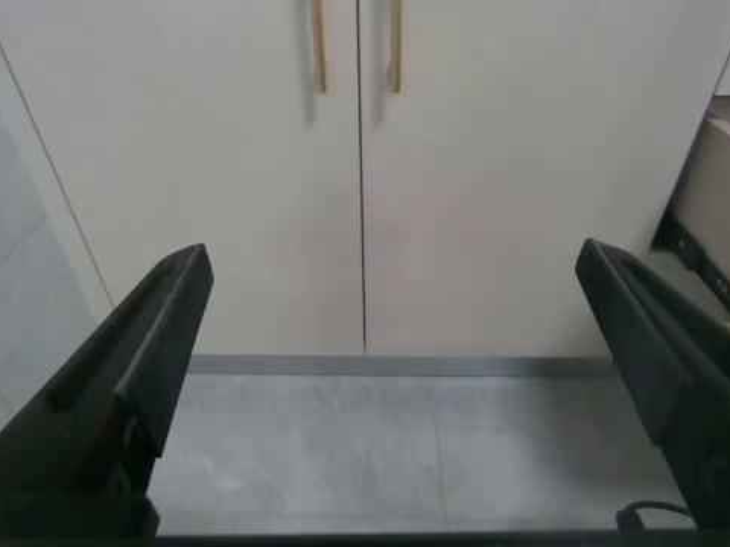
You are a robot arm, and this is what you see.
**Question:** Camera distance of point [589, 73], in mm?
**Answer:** 565 mm

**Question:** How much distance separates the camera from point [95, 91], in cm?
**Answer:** 59.3 cm

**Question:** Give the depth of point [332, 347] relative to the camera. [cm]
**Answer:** 86.6 cm

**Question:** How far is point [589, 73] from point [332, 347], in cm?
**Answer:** 56.2 cm

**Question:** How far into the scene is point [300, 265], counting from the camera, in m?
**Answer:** 0.752 m

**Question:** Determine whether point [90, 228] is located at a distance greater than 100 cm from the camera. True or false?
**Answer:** False

